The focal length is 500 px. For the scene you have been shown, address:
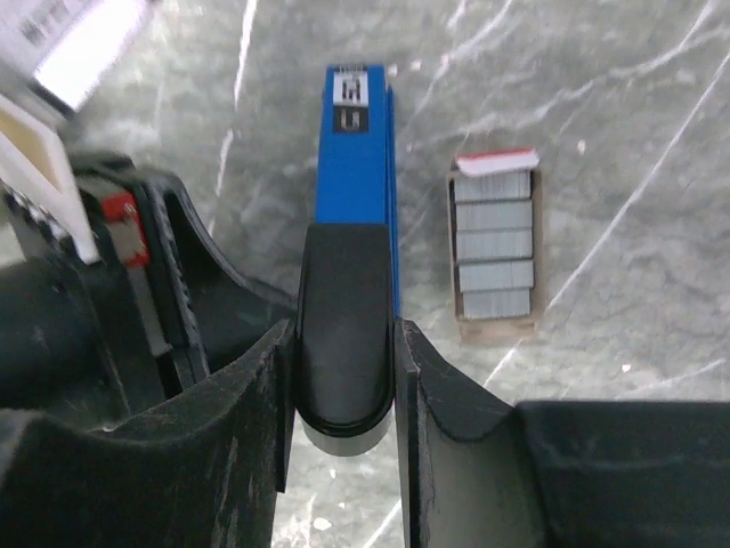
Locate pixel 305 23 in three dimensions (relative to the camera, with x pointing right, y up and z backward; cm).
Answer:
(-2.7, 11.5, -22.5)

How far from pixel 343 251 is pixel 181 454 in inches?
3.67

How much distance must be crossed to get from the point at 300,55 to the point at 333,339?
0.152 m

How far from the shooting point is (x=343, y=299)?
13.8 centimetres

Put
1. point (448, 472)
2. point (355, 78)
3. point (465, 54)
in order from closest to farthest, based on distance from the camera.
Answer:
1. point (448, 472)
2. point (355, 78)
3. point (465, 54)

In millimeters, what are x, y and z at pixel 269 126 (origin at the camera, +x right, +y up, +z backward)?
(-45, 69, -232)

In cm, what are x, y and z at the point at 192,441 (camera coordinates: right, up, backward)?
(-2.2, -2.1, -6.2)

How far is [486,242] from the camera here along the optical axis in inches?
8.95

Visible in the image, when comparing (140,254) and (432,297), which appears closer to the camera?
(140,254)

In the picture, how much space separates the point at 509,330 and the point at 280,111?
150 millimetres

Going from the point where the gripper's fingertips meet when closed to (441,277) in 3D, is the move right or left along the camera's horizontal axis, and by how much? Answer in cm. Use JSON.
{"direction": "right", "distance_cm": 4.2}

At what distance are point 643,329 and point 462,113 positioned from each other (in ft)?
0.442

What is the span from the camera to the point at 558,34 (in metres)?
0.221

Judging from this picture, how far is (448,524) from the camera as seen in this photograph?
0.217ft

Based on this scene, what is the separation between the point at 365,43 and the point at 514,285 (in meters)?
0.131

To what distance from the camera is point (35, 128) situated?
105 millimetres

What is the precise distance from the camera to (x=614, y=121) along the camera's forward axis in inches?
8.85

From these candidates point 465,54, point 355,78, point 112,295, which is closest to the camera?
point 112,295

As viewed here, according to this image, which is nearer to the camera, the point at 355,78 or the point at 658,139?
the point at 355,78

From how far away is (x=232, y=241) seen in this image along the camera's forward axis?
23.9 centimetres

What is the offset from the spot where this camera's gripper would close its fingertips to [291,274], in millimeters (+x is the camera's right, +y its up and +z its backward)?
(-31, 18, -91)

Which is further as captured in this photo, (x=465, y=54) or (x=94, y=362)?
(x=465, y=54)

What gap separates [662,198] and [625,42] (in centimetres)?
7.2

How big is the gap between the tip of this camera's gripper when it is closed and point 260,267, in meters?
0.104

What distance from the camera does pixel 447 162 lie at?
0.756 feet

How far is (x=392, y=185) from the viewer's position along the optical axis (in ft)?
0.726

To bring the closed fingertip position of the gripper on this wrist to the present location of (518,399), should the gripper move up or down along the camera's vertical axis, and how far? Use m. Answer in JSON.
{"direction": "down", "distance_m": 0.044}
